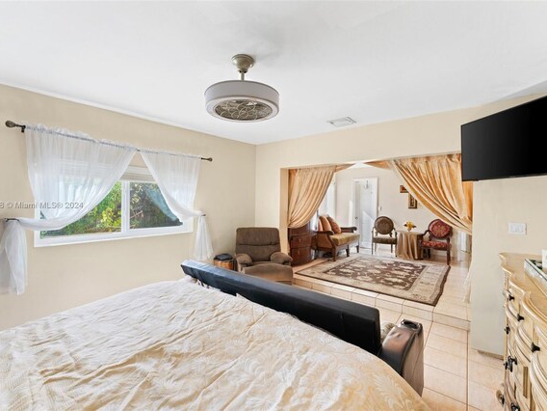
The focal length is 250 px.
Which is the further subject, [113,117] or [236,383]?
[113,117]

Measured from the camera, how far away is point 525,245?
92.2 inches

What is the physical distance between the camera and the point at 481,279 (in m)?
2.54

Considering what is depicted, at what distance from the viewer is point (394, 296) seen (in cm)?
344

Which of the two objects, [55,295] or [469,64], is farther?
[55,295]

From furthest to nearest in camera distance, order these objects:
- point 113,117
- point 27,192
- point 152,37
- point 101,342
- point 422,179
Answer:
point 422,179
point 113,117
point 27,192
point 152,37
point 101,342

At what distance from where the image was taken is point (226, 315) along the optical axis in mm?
1516

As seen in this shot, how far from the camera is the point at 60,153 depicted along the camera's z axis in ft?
7.91

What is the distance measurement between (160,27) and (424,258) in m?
6.44

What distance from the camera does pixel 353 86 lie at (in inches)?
87.8

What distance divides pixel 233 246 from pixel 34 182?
8.79 ft

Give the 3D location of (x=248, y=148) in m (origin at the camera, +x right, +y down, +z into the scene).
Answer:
(-0.46, -1.04, 4.50)

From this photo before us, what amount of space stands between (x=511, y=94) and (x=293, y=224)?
10.3ft

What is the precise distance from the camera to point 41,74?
201cm

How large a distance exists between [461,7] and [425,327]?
3.03 metres

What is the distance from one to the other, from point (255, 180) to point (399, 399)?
3.92 metres

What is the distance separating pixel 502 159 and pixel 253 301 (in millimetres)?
2148

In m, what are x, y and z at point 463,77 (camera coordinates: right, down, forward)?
(1.54, -1.04, 2.06)

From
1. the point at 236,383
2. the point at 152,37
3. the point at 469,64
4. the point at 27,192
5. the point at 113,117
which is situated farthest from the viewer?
the point at 113,117

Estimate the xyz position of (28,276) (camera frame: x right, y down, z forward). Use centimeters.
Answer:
(-232, 67, 229)

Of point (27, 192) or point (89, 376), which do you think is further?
point (27, 192)

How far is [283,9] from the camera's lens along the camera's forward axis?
1.32 m

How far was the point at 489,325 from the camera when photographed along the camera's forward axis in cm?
246
